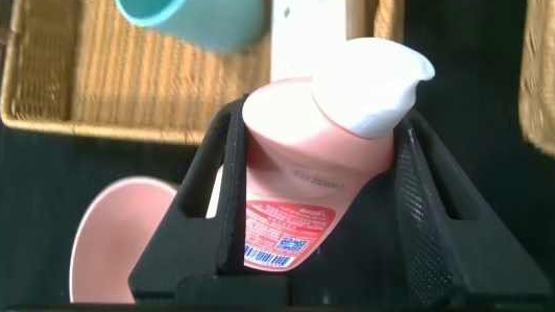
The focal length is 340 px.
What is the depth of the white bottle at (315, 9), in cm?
22.7
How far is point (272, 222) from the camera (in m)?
0.118
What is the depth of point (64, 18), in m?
0.391
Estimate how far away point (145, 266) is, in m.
0.067
